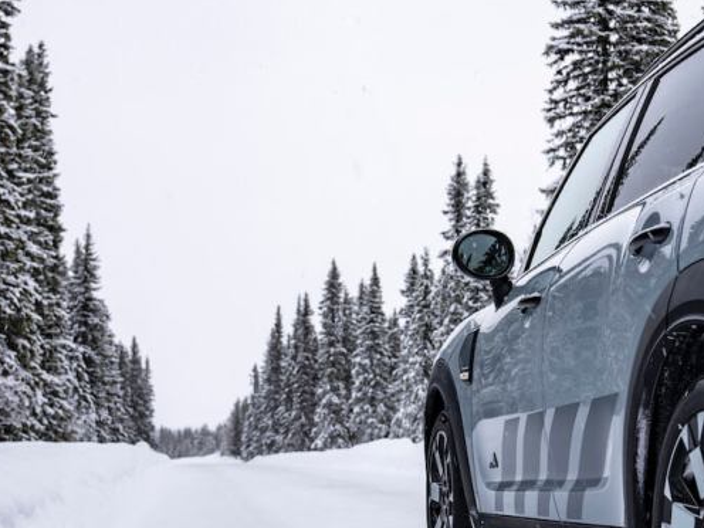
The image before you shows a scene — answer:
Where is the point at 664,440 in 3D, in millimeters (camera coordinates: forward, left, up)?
(2285, -848, -479)

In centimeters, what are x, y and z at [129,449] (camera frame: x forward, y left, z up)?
(2502, 624, -526)

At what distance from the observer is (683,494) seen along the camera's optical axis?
2203 mm

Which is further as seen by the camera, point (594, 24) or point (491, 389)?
point (594, 24)

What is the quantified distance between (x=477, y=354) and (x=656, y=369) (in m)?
1.89

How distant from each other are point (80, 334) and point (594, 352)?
5395 cm

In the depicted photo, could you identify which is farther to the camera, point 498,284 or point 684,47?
point 498,284

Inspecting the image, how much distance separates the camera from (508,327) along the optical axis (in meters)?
3.80

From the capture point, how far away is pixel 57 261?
41.2 m

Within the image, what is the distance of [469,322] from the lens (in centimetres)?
453

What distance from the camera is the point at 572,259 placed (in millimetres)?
3243

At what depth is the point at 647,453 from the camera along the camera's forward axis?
8.01 feet

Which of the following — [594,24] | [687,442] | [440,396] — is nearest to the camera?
[687,442]

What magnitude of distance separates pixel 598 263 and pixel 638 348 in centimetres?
51

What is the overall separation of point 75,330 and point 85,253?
527 cm

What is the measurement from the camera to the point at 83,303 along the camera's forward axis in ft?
179

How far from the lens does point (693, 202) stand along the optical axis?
234 centimetres

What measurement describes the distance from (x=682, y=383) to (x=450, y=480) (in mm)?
2354

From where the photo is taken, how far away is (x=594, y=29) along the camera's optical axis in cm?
2433

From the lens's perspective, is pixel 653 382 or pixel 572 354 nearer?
pixel 653 382

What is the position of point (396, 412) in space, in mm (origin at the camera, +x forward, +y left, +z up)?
(55105, -2883, -9462)

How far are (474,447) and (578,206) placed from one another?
4.08ft

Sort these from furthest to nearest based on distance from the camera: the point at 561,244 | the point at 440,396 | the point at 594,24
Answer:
the point at 594,24
the point at 440,396
the point at 561,244
